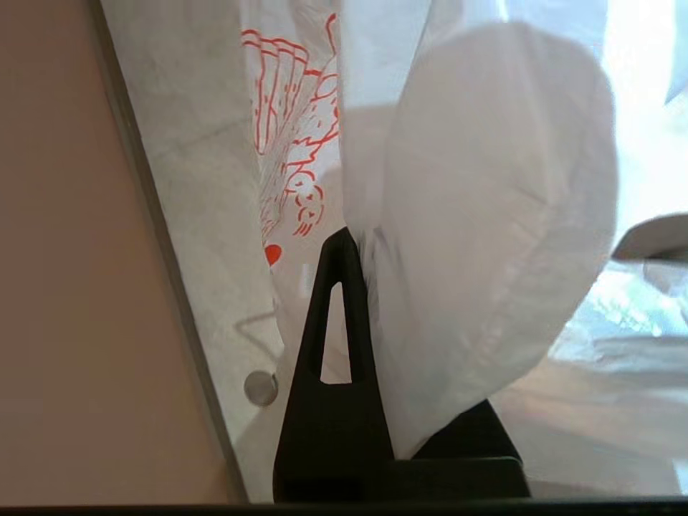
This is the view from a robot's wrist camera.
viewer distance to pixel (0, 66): 0.59 metres
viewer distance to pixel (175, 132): 0.81 metres
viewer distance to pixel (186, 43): 0.81 metres
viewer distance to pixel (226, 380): 0.80 metres
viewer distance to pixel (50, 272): 0.55 metres
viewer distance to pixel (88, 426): 0.53 metres
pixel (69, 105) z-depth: 0.69 metres
